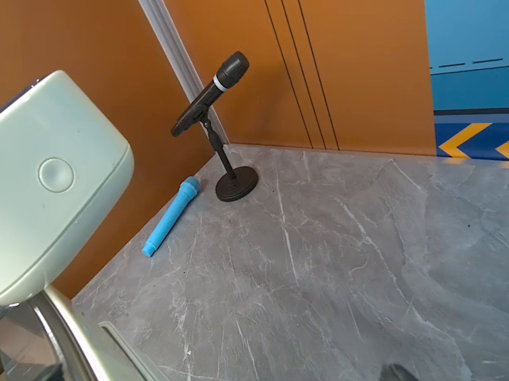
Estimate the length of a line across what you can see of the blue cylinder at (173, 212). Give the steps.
Actual size ≈ 23.0 cm
Edges: (147, 256), (195, 178)
Apparent size = sqrt((195 - 147)^2 + (256 - 178)^2) = 92 px
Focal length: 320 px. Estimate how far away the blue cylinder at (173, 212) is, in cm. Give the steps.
Distance from the camera = focal length * actual size / apparent size = 320 * 23.0 / 92 = 80.0 cm
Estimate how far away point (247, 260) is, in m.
0.621
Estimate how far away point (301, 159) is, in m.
0.787
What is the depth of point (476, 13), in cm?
45.4
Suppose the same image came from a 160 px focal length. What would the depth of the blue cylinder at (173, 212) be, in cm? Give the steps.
Distance from the camera = focal length * actual size / apparent size = 160 * 23.0 / 92 = 40.0 cm
